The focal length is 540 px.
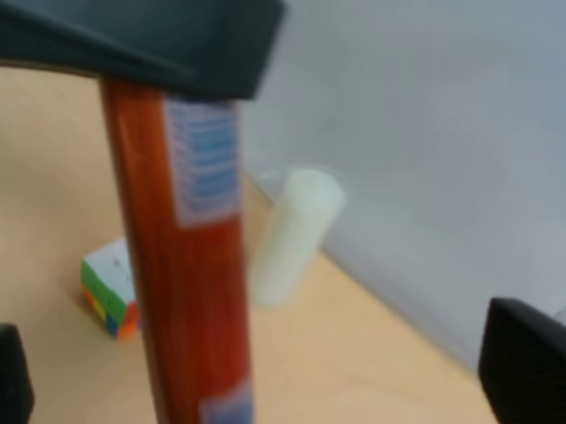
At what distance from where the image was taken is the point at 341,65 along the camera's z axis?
0.496m

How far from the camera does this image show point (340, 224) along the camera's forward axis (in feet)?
1.915

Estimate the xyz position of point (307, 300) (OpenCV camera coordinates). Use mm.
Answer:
(18, 73, 508)

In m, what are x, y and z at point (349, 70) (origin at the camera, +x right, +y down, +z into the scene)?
(0.055, -0.138, 0.492)

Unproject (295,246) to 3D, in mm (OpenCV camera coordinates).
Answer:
(6, 19, 444)

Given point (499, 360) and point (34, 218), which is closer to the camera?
point (499, 360)

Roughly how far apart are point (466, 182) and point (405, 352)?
6.48 inches

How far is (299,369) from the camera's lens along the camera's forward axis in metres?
0.455

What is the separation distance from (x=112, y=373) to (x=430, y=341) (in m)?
0.285

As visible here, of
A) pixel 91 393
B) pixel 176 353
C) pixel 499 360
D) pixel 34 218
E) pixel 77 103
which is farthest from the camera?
pixel 77 103

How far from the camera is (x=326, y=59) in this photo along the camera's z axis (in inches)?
19.92

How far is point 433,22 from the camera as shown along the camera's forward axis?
42.1 centimetres

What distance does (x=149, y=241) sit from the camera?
0.122m

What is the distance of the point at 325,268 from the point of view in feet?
1.792

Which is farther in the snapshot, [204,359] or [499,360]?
[204,359]

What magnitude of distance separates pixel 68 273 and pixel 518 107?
39.4 centimetres

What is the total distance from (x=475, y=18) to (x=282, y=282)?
0.257 metres

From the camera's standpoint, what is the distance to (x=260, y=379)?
1.447 ft

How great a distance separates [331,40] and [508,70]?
0.535ft

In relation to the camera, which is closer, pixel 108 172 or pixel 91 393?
pixel 91 393

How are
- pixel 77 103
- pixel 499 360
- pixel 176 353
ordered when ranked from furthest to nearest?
1. pixel 77 103
2. pixel 176 353
3. pixel 499 360

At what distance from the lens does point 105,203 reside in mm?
546

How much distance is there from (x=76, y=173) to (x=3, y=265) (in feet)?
0.424
